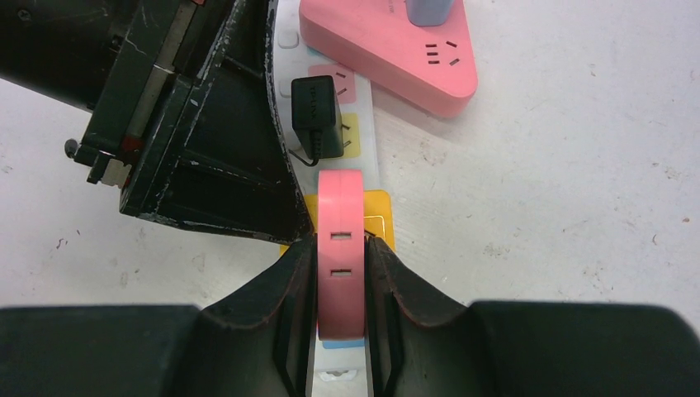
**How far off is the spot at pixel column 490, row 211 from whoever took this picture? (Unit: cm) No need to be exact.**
27 cm

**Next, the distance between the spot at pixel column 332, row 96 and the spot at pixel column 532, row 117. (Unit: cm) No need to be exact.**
18 cm

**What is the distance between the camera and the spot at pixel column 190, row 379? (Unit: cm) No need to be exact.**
4 cm

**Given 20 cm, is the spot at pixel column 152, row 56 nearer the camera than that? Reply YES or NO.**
YES

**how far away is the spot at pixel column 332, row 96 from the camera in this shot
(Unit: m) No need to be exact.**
0.21 m

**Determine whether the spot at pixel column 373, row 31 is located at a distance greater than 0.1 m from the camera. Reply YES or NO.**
YES

